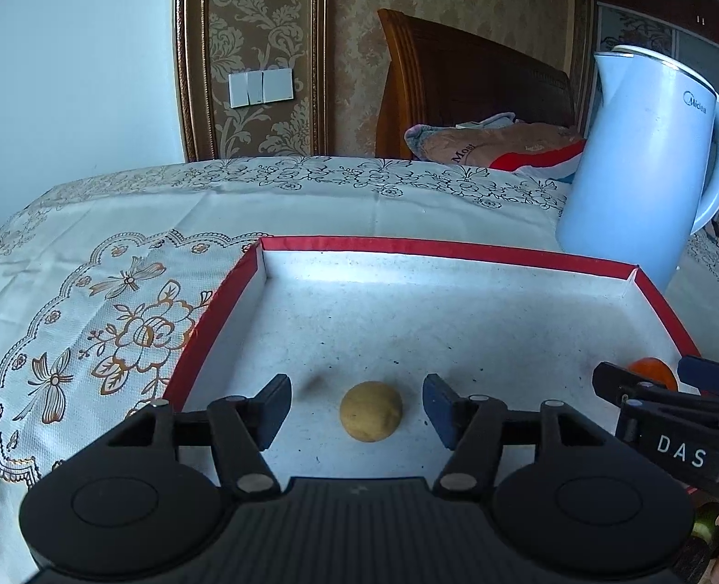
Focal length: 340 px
Of the spot at pixel (353, 27) and the spot at pixel (133, 425), which sits deeper in the scene?
A) the spot at pixel (353, 27) B) the spot at pixel (133, 425)
=> A)
Is it the spot at pixel (388, 160) or the spot at pixel (305, 395) that's closer to the camera?
A) the spot at pixel (305, 395) B) the spot at pixel (388, 160)
=> A)
How far do you reckon the spot at pixel (454, 553) is from the spot at pixel (332, 352)?
A) 0.10 m B) 0.26 m C) 0.43 m D) 0.16 m
=> D)
Which one is more in the foreground, the spot at pixel (454, 553) or the spot at pixel (307, 88)?
A) the spot at pixel (307, 88) B) the spot at pixel (454, 553)
=> B)
